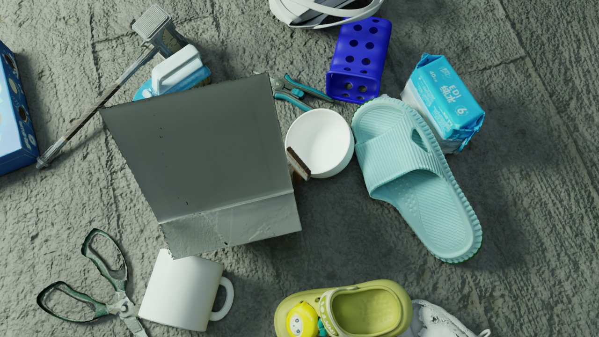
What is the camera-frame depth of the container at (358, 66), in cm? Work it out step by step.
Edge pixels: (370, 16), (353, 103)
Real size parallel to the image plane ≈ 14.2 cm
Size in pixels = √((370 - 353)² + (103 - 16)²) = 89 px
Focal length ≈ 430 px
Depth = focal length · real size / size in pixels = 430 · 14.2 / 89 = 68.6 cm
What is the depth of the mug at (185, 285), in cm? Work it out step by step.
Edge pixels: (148, 281), (232, 304)
Real size parallel to the image plane ≈ 12.0 cm
Size in pixels = √((232 - 148)² + (304 - 281)²) = 87 px
Depth = focal length · real size / size in pixels = 430 · 12.0 / 87 = 59.3 cm
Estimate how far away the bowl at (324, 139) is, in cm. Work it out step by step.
Edge pixels: (320, 108), (320, 178)
Real size parallel to the image plane ≈ 10.8 cm
Size in pixels = 178 - 108 = 70 px
Depth = focal length · real size / size in pixels = 430 · 10.8 / 70 = 66.3 cm
